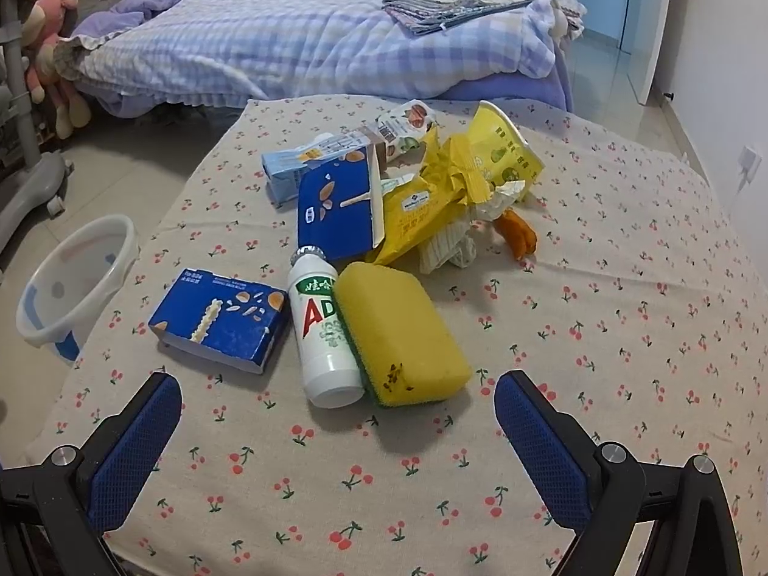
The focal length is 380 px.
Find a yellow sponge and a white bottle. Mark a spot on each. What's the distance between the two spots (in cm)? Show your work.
Yellow sponge: pixel (410, 357), depth ≈ 18.5 cm
White bottle: pixel (332, 376), depth ≈ 19.9 cm
Gap in the image plane ≈ 4.2 cm
Depth gap = 19.9 − 18.5 = 1.4 cm
Straight-line distance = √(gap in the image plane² + depth gap²) = √(4.2² + 1.4²) = 4.4 cm
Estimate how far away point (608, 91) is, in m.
1.52
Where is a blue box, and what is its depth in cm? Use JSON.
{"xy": [227, 322], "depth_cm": 24.0}
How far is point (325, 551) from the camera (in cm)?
15.8
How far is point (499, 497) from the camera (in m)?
0.17
